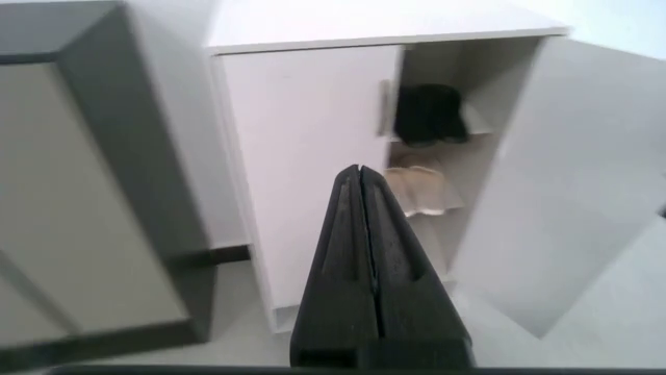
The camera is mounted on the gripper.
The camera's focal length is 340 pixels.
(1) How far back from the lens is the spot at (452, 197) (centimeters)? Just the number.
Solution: 82
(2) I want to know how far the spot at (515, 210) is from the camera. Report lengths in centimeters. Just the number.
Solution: 68
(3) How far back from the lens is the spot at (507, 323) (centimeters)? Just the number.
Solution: 97
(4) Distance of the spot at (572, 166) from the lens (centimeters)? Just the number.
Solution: 57
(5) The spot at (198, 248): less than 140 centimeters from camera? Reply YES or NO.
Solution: YES
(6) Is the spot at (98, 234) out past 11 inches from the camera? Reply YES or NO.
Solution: YES
